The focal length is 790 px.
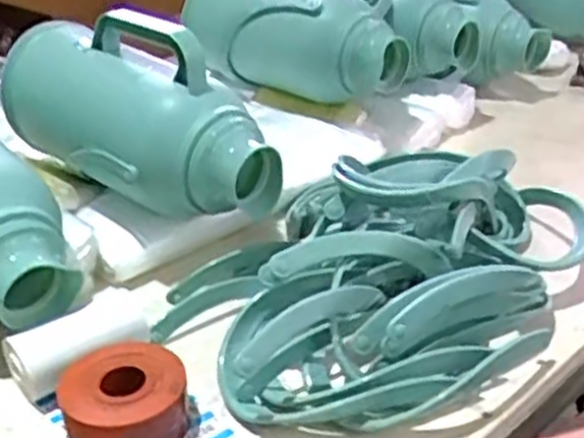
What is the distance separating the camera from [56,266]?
0.676 m

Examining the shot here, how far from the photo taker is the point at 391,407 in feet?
2.026

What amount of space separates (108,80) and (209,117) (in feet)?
0.474

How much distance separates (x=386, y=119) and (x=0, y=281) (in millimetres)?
614

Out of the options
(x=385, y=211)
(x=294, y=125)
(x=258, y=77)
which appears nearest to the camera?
(x=385, y=211)

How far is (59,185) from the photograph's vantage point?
895 mm

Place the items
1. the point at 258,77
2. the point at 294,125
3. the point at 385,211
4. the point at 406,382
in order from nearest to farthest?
the point at 406,382 < the point at 385,211 < the point at 294,125 < the point at 258,77

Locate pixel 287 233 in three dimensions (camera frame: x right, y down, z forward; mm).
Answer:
(-5, 17, 885)

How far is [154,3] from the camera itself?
1.541 meters

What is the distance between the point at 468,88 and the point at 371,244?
55.9cm

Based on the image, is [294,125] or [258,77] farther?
[258,77]

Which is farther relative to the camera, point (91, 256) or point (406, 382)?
point (91, 256)

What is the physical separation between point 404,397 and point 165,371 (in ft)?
0.625

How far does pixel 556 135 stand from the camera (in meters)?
1.190

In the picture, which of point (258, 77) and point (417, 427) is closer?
point (417, 427)

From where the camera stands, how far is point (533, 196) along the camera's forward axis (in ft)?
2.913

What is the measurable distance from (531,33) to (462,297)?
680mm

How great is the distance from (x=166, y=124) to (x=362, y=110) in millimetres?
378

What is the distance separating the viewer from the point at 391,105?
1.075 m

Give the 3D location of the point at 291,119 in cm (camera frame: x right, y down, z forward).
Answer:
(-0.1, -13.2, 104.8)

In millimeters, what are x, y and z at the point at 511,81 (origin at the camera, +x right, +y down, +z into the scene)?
(351, -220, 1262)

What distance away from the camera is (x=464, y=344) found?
0.649 metres

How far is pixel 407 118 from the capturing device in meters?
1.097
